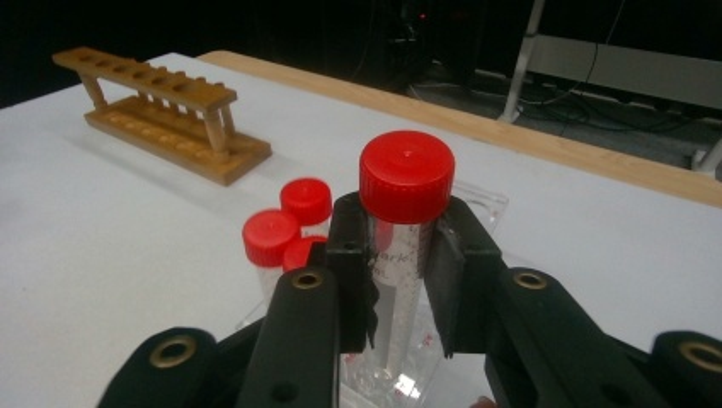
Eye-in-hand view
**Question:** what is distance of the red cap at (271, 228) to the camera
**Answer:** about 0.134 m

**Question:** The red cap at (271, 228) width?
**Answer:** about 0.018 m

